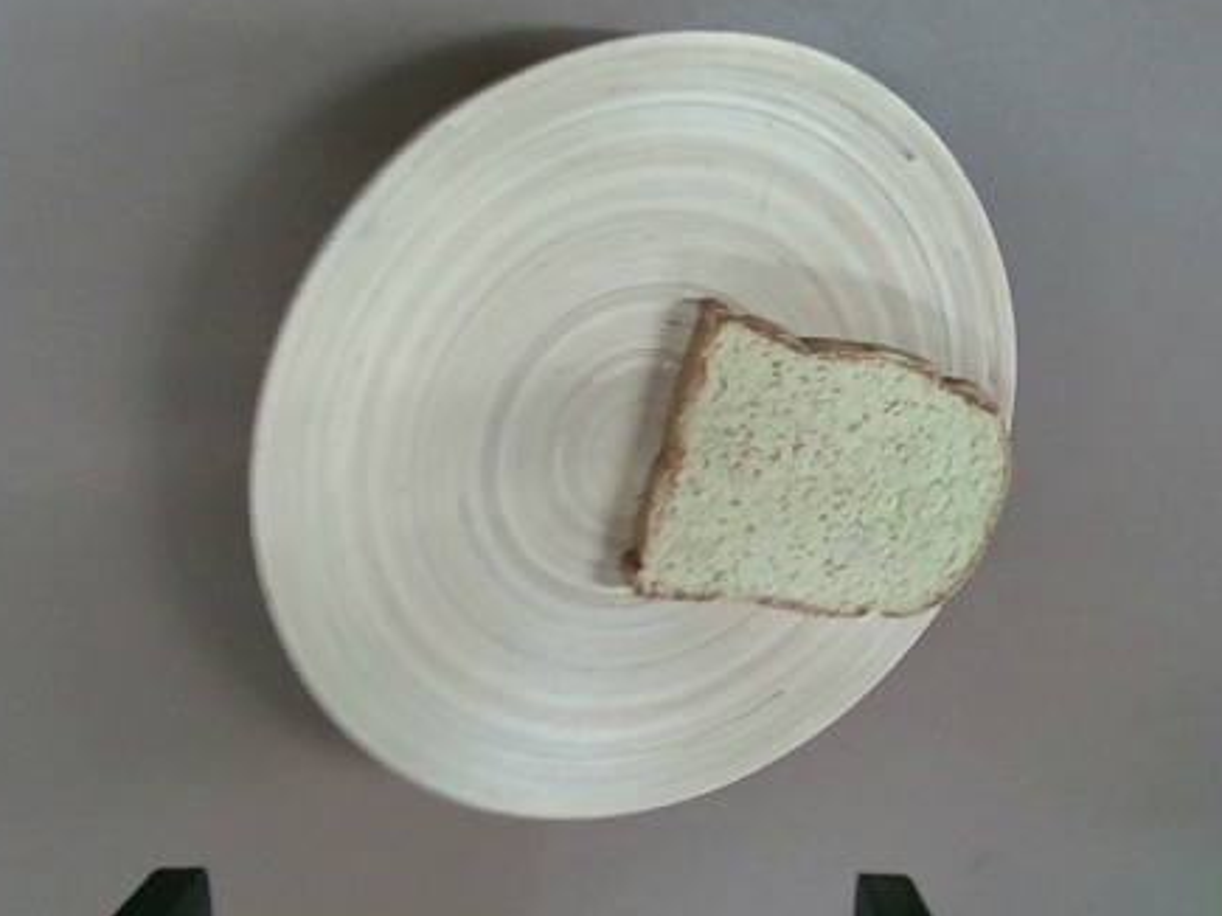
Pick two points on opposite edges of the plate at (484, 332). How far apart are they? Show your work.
Physical span ≈ 30.1 cm
Opposite edges: (478, 805), (772, 39)
Span in pixels = √((772 − 478)² + (805 − 39)²) = 820 px
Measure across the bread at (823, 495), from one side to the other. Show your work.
Physical span ≈ 11.0 cm
Opposite edges: (793, 607), (865, 344)
Span in pixels = √((865 − 793)² + (607 − 344)²) = 273 px
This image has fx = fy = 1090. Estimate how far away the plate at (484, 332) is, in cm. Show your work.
Distance = focal length × physical span / span in pixels = 1090 × 30.1 / 820 = 40.0 cm
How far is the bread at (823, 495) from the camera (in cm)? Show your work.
Distance = focal length × physical span / span in pixels = 1090 × 11.0 / 273 = 43.9 cm
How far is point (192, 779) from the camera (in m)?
0.425
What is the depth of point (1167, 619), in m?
0.607
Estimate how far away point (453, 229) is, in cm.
34.6
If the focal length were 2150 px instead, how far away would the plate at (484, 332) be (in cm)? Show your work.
Distance = focal length × physical span / span in pixels = 2150 × 30.1 / 820 = 78.9 cm
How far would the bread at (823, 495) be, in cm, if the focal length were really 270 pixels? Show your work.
Distance = focal length × physical span / span in pixels = 270 × 11.0 / 273 = 10.9 cm
